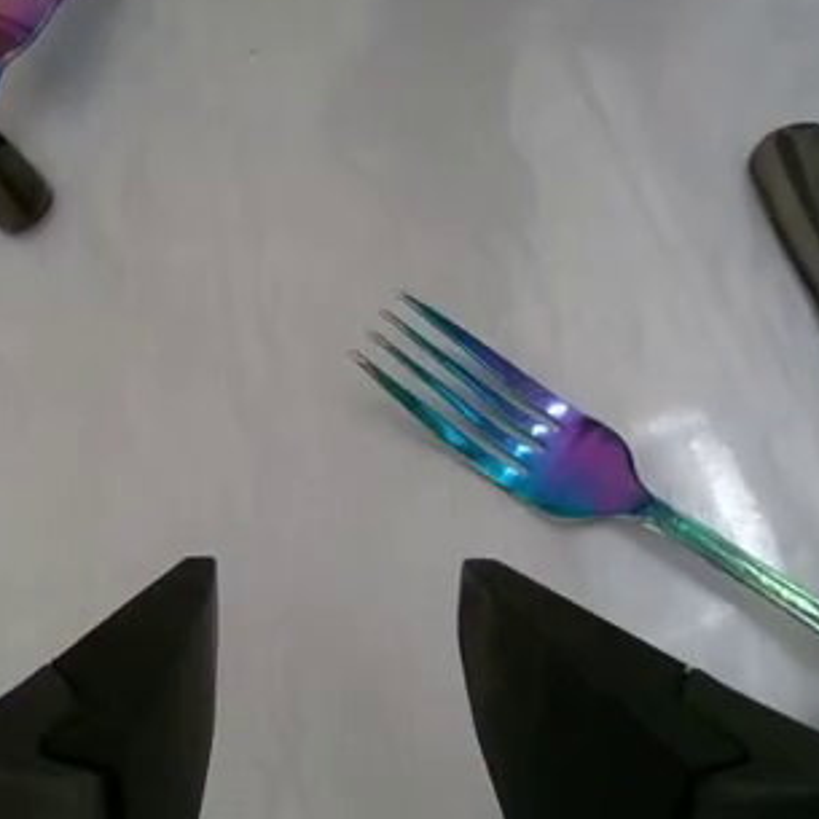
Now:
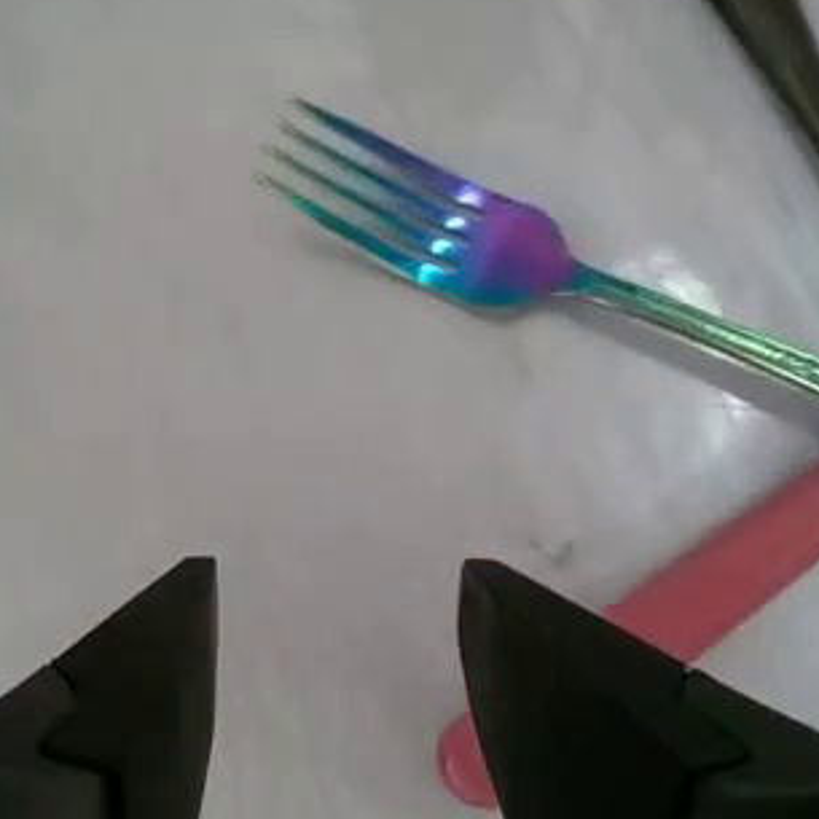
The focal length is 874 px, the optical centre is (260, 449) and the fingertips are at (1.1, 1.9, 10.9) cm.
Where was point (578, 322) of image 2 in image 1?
[637, 545]
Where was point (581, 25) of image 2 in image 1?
[678, 268]
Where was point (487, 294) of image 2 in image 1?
[555, 501]
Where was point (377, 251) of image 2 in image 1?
[457, 443]
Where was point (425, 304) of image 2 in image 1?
[492, 498]
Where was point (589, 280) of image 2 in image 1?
[653, 509]
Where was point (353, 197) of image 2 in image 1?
[442, 390]
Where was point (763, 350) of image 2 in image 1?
[811, 609]
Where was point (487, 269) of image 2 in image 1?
[558, 479]
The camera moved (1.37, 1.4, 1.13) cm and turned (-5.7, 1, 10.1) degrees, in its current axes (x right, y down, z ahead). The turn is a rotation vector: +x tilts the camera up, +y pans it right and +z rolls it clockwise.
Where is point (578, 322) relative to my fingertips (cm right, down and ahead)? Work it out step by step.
In image 1: (637, 545)
Lens distortion: small
With the camera's turn undone = (637, 545) rotated by (5.7, -1, -10.1) degrees = (622, 392)
Parallax in y = 392 - 322 = 70 px
Pixels from centre = 392 - 449 = -57 px
Depth = (focal length * move down - pixels from centre * move ahead) / parallax = (874 * 1.4 - (-57) * 1.13) / 70 = (1223.6 - (-64.41)) / 70 = 1288.01 / 70 = 18.4 cm
Right of the camera = (x - centre x) * depth / focal length = (578 - 260) * 18.4 / 874 = 6.7 cm
Down from the camera = (y - centre y) * depth / focal length = (322 - 449) * 18.4 / 874 = -2.7 cm
From the fingertips = (right, down, depth) - fingertips = (6.7, -2.7, 18.4) - (1.1, 1.9, 10.9) = (5.6, -4.6, 7.5) cm
Between the fingers? no
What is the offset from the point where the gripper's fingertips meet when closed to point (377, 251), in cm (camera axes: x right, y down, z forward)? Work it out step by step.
In image 1: (457, 443)
Lens distortion: small
With the camera's turn undone = (457, 443) rotated by (5.7, -1, -10.1) degrees = (431, 323)
Parallax in y = 323 - 251 = 72 px
Pixels from centre = 323 - 449 = -126 px
Depth = (focal length * move down - pixels from centre * move ahead) / parallax = (874 * 1.4 - (-126) * 1.13) / 72 = (1223.6 - (-142.38)) / 72 = 1365.98 / 72 = 19.0 cm
Right of the camera = (x - centre x) * depth / focal length = (377 - 260) * 19.0 / 874 = 2.5 cm
Down from the camera = (y - centre y) * depth / focal length = (251 - 449) * 19.0 / 874 = -4.3 cm
From the fingertips = (right, down, depth) - fingertips = (2.5, -4.3, 19.0) - (1.1, 1.9, 10.9) = (1.4, -6.2, 8.1) cm
Between the fingers? no
